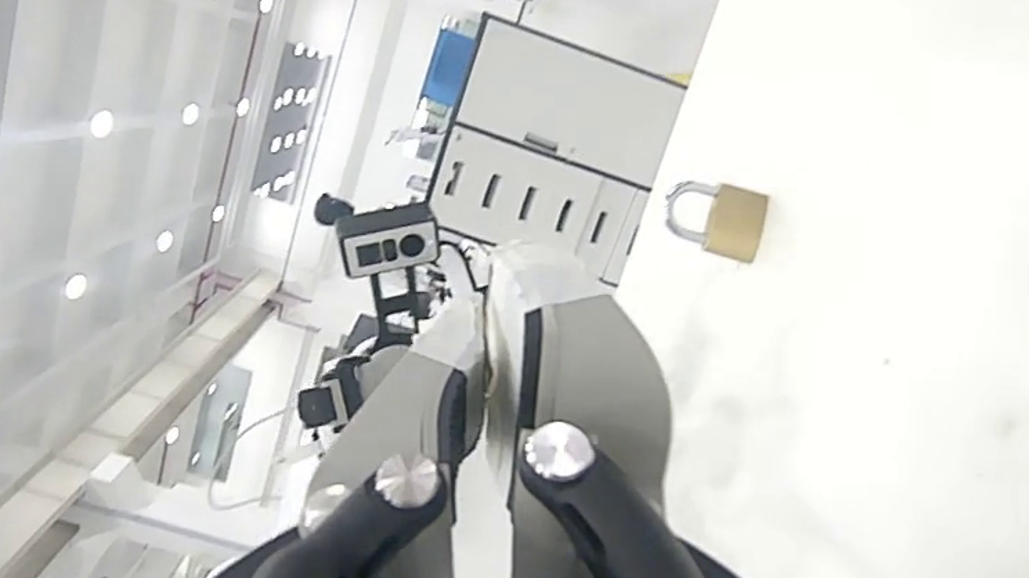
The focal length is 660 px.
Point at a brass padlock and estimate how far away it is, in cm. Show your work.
Pixel: (736, 213)
Endpoints: (706, 250), (722, 184)
Apparent size = √((722 − 706)² + (250 − 184)²) = 68 px
Actual size ≈ 4.3 cm
Distance = focal length × actual size / apparent size = 660 × 4.3 / 68 = 41.7 cm
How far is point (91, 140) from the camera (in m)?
4.894
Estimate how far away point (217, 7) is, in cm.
586.0
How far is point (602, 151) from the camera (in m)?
2.767
